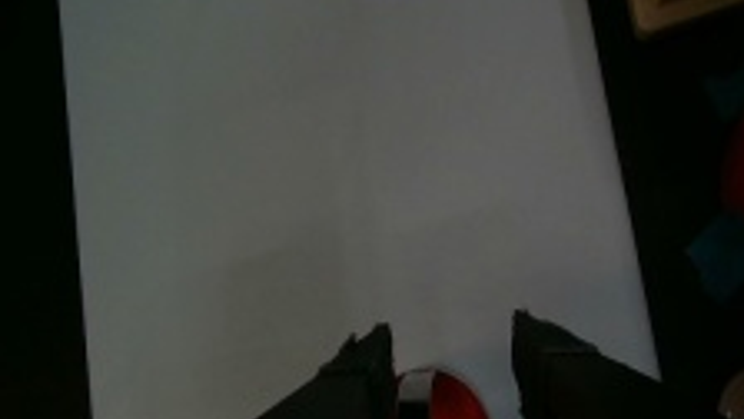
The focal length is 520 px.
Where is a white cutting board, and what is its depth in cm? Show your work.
Pixel: (313, 104)
Endpoints: (83, 285), (629, 241)
Size in the image = sqrt((629 - 83)^2 + (285 - 241)^2) = 548 px
Real size ≈ 26.5 cm
Depth = focal length * real size / size in the image = 520 * 26.5 / 548 = 25.1 cm
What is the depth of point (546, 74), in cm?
23.9
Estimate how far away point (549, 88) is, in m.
0.24
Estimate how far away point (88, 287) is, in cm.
25.9
